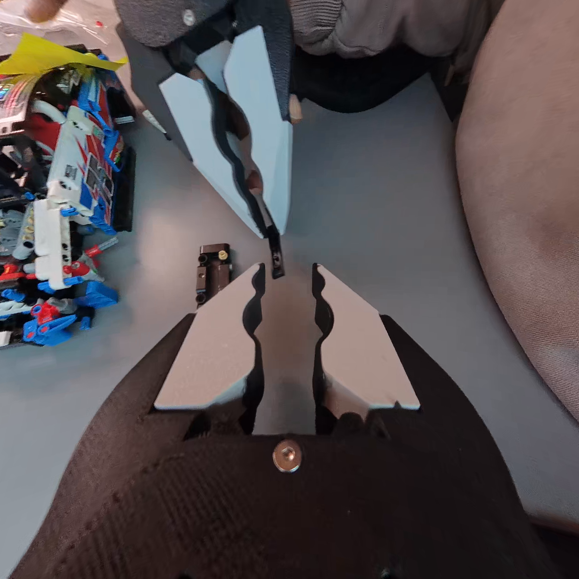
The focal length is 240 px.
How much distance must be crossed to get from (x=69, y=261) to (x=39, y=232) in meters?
0.025

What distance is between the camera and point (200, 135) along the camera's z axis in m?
0.143

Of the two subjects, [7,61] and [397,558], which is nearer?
[397,558]

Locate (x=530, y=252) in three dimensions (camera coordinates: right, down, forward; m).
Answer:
(0.147, -0.023, 0.148)

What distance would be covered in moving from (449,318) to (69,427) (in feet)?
0.835

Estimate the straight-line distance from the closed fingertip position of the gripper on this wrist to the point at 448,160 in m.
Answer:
0.191

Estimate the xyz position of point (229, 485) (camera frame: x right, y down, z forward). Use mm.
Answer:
(-11, 37, 46)

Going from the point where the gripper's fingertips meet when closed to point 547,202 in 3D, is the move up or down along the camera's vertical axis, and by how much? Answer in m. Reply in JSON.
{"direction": "up", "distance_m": 0.037}

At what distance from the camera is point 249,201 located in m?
0.156

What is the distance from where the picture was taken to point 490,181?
17.8 centimetres

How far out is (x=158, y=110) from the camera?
0.141 metres

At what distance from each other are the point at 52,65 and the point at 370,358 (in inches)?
11.85

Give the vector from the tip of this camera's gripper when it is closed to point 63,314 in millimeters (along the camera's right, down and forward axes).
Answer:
(-151, 31, 10)

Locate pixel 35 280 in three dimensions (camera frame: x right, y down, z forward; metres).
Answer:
(-0.169, -0.006, 0.162)

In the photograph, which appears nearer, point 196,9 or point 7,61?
point 196,9

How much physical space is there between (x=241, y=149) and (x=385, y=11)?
156mm

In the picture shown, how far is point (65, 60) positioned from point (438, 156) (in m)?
0.310

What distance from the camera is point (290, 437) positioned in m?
0.053

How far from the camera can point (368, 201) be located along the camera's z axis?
0.683ft

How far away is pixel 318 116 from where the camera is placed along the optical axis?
0.252 m

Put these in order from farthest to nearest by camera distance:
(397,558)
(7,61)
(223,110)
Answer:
1. (7,61)
2. (223,110)
3. (397,558)

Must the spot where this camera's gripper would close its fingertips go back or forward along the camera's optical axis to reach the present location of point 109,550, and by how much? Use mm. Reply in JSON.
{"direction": "back", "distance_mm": 114}

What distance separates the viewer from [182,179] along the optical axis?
0.227m

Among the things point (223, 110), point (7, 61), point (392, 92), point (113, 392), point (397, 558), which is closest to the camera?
point (397, 558)

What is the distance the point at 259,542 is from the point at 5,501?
0.199 meters

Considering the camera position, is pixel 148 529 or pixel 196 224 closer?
pixel 148 529

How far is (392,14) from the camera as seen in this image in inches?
7.77
